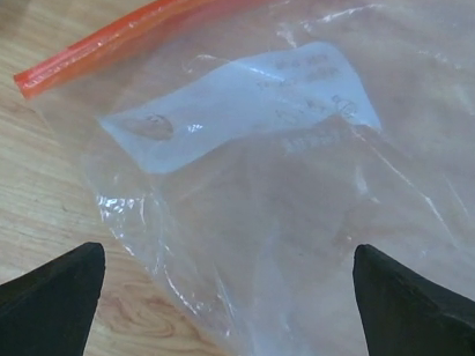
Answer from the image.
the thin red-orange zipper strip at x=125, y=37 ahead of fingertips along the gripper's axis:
109 mm
